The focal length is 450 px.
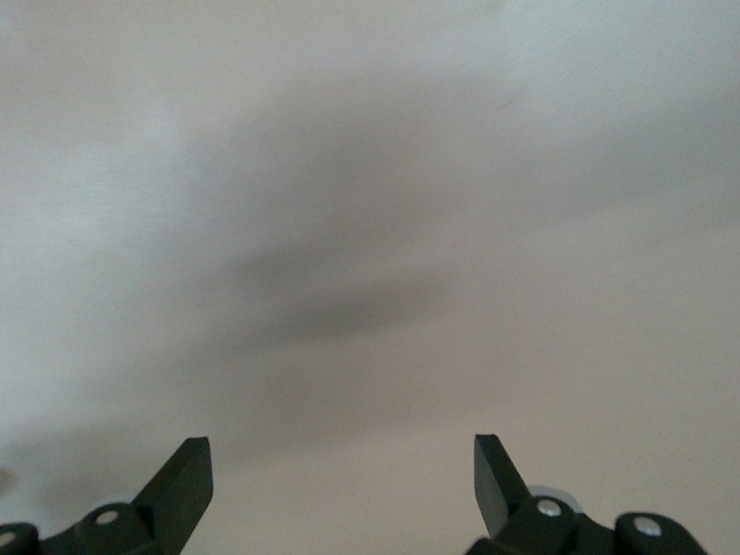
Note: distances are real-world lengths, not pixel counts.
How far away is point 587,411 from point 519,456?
0.220 feet

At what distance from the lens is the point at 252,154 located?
288 mm

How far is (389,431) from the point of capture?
37.0 centimetres

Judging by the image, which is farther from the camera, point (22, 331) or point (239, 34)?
point (22, 331)

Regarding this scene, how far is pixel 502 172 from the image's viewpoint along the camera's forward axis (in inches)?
10.65

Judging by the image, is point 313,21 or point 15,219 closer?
point 313,21

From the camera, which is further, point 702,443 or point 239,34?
point 702,443

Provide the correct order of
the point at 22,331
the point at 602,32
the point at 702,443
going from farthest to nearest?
the point at 22,331 → the point at 702,443 → the point at 602,32

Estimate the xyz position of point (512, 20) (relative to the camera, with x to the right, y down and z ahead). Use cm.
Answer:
(7.4, -13.8, 23.6)

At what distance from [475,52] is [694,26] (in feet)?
0.36

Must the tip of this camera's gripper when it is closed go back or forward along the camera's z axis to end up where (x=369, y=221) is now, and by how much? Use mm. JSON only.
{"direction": "forward", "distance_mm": 132}

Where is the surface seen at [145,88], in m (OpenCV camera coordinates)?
(-0.144, -0.121, 0.281)

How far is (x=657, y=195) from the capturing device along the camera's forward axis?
0.26 meters

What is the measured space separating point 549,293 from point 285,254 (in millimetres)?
183

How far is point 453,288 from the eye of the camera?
308 millimetres

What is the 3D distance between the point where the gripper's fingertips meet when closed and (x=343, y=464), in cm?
25.2

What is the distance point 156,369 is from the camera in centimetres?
37.9

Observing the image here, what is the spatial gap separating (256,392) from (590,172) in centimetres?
29.7

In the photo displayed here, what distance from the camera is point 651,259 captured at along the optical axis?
0.918 ft

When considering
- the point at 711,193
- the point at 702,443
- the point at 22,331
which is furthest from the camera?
the point at 22,331

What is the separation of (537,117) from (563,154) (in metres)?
0.03

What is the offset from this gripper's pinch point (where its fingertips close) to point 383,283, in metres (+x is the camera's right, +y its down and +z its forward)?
(0.018, -0.057, 0.151)

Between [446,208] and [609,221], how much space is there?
0.10 meters

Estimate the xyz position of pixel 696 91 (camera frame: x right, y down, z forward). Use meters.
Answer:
(0.174, -0.101, 0.238)

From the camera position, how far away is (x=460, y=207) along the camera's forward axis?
28.3 cm

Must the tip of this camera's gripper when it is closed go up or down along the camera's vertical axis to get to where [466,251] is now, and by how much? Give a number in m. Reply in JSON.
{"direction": "up", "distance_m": 0.078}

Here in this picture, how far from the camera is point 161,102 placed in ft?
0.93
